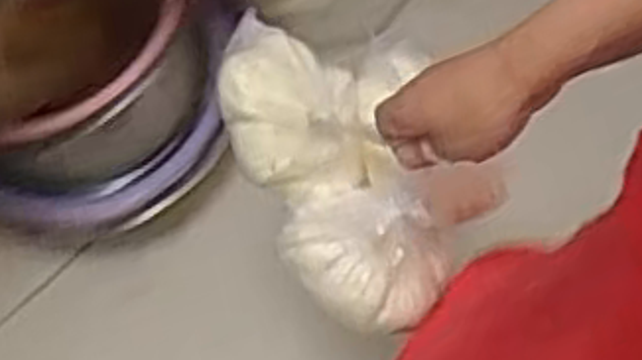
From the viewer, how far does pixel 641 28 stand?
0.603 metres

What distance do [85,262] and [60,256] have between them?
0.033m

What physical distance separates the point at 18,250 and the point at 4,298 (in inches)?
2.41

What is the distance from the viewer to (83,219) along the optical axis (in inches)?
56.39

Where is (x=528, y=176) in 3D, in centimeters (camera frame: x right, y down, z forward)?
(15.2, -0.3, 89.1)

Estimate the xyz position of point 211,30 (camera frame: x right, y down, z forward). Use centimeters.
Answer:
(-12.3, -16.8, 137.7)

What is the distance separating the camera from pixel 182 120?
141.2 centimetres

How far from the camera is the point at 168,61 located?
1.349 metres

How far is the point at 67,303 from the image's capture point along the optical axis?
5.049ft

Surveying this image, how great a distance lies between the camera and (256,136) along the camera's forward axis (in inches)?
35.26

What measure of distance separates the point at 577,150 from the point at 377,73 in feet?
0.520

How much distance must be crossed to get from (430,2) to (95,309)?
0.626 m

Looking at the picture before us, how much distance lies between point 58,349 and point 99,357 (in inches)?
2.05

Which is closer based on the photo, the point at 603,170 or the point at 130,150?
the point at 603,170

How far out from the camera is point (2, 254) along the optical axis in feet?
5.115

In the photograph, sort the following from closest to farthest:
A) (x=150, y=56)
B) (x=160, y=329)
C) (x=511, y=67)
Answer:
(x=511, y=67), (x=150, y=56), (x=160, y=329)

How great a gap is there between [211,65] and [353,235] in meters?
0.560

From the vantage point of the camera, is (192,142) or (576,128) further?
(192,142)

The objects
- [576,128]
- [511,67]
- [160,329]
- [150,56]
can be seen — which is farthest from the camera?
[160,329]

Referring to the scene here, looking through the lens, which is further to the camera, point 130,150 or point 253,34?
point 130,150

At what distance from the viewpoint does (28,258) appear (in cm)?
154.7

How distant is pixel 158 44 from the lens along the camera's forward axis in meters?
1.351

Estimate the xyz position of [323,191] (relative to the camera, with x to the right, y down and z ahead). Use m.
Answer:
(0.002, 0.009, 0.896)
